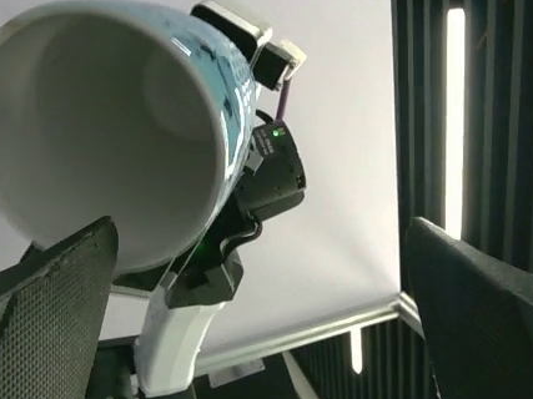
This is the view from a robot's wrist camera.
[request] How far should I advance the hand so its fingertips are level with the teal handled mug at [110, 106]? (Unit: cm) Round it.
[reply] 6 centimetres
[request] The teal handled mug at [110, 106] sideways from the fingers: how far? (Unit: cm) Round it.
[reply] left: 6 centimetres
